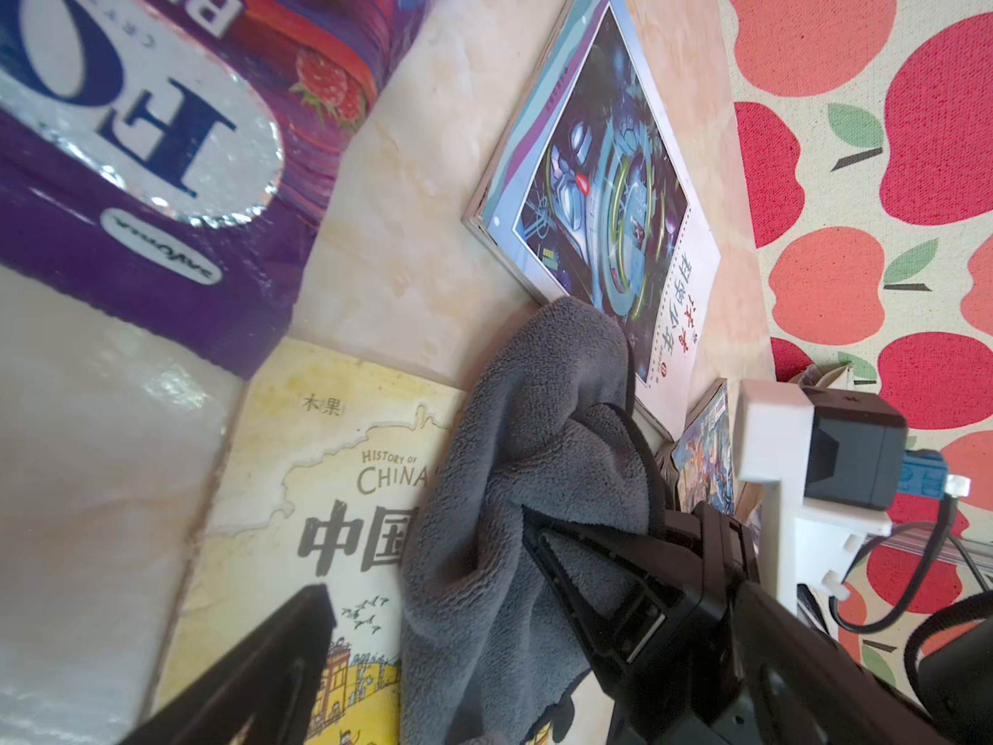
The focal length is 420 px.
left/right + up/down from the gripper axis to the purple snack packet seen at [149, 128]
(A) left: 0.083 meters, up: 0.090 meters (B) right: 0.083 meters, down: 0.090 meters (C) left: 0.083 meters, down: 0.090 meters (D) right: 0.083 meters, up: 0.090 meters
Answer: A
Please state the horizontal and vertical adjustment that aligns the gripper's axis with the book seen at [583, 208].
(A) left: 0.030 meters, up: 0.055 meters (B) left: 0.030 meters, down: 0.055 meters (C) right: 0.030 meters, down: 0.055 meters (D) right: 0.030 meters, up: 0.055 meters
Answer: D
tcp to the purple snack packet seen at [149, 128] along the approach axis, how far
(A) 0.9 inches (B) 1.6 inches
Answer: B
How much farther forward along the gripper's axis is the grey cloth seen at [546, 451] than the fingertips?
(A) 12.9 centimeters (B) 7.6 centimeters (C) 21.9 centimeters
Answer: B
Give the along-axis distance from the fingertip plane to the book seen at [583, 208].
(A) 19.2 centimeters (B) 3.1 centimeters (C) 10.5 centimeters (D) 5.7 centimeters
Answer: A
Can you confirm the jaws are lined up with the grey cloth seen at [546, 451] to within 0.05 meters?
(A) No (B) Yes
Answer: B
